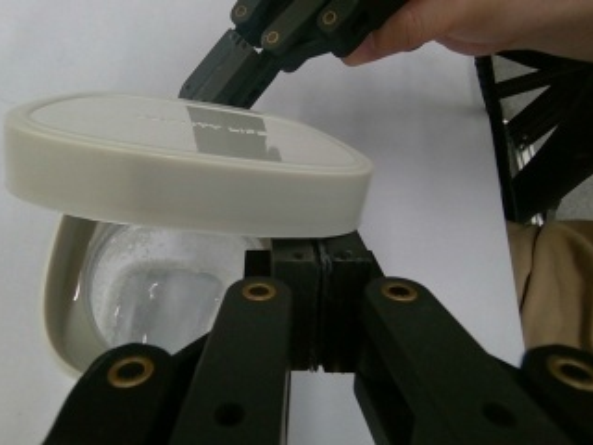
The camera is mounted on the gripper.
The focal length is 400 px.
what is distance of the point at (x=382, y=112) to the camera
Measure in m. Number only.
0.313

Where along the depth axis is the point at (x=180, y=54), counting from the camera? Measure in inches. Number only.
11.1

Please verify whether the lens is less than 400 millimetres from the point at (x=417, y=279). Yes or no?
yes

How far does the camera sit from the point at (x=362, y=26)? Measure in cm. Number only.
16.2

